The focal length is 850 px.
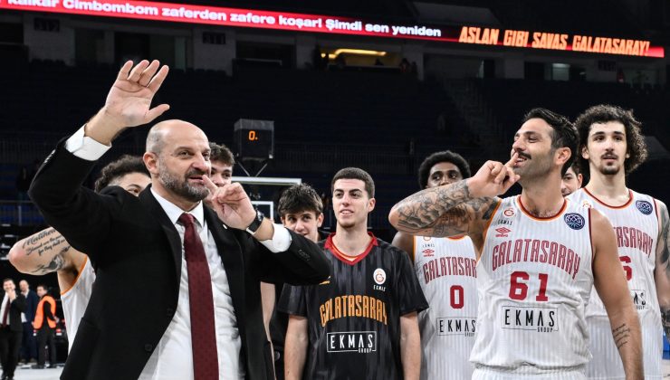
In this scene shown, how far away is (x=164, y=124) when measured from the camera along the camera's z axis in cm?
358

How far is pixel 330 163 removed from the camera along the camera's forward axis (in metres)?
23.4

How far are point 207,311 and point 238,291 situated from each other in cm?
17

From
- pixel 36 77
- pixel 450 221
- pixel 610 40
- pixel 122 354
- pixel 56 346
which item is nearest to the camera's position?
pixel 122 354

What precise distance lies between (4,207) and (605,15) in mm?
23666

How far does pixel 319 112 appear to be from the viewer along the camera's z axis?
84.8 ft

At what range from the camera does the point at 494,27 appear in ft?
98.4

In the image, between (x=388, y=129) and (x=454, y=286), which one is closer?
(x=454, y=286)

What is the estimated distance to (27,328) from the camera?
1780 centimetres

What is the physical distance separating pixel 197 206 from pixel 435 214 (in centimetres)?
131

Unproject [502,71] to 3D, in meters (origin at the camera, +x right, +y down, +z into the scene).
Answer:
(6.16, -4.39, 31.42)

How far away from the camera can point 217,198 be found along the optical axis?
341cm

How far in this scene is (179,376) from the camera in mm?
3283

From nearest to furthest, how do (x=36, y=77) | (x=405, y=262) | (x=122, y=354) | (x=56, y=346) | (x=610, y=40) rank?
(x=122, y=354)
(x=405, y=262)
(x=56, y=346)
(x=36, y=77)
(x=610, y=40)

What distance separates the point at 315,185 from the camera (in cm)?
2236

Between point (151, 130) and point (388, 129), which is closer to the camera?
point (151, 130)

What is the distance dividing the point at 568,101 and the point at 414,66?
5.35 m

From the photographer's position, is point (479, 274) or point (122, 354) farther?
point (479, 274)

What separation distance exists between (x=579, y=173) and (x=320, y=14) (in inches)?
871

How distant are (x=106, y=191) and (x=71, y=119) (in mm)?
20383

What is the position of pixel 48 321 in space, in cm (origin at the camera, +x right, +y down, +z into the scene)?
(-548, 252, 1630)

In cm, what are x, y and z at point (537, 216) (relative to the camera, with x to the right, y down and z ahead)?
(106, 14, 446)

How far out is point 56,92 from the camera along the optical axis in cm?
2362
